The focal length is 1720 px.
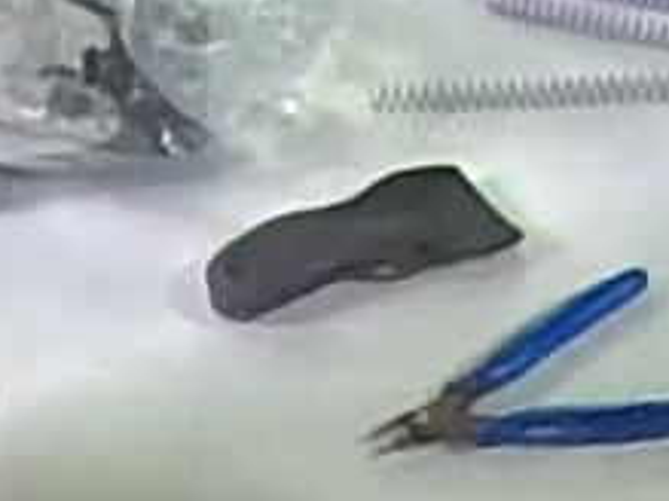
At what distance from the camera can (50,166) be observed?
699 mm

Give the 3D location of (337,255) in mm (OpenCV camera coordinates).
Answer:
(1, 2, 652)

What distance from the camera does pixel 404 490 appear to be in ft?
1.865

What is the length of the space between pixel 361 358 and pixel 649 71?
0.215 meters

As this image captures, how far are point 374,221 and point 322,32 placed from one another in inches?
4.56

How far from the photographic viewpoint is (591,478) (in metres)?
0.564

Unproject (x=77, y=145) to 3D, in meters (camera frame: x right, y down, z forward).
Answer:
(-0.103, -0.042, 0.693)

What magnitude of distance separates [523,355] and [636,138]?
0.505 ft

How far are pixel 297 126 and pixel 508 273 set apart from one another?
0.117 metres

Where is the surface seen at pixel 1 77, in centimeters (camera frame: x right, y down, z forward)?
(-13.0, -6.7, 67.5)

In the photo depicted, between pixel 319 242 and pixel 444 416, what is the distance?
0.341 ft

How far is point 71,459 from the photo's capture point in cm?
59.5

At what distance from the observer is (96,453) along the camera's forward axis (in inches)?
23.55

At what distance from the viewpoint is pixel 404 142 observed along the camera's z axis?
73.2 centimetres

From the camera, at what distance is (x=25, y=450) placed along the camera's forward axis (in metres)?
0.598

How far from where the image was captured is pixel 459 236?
0.664m

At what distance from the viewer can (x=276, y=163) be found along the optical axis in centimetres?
71.4
